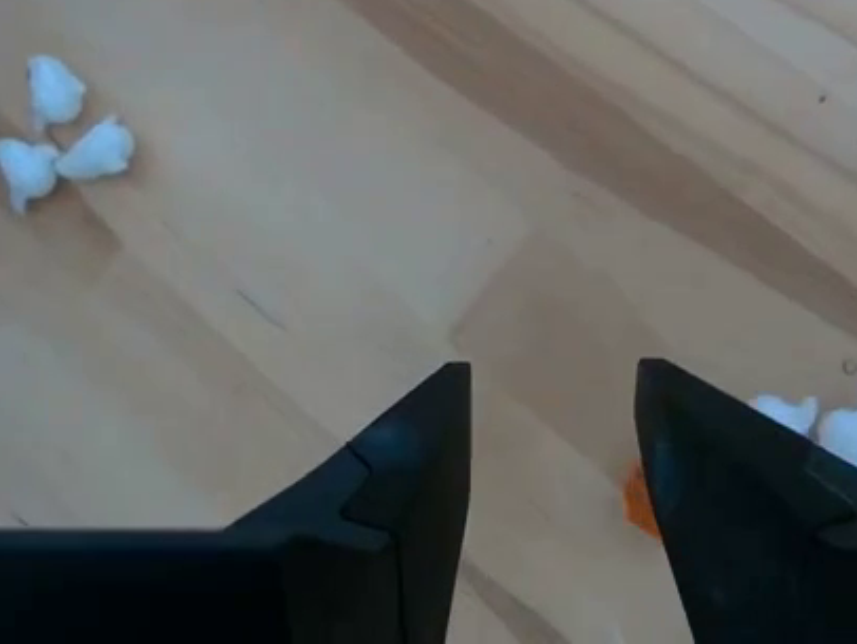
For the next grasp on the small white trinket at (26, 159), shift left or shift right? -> With the gripper as reference, the small white trinket at (26, 159) sits to the left.
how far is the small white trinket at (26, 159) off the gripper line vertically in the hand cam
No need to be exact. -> In the wrist view, the vertical jog that puts the tool tip in line with the small white trinket at (26, 159) is 0.01 meters up.
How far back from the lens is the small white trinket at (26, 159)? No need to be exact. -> From the lens, the small white trinket at (26, 159) is about 0.23 meters away.
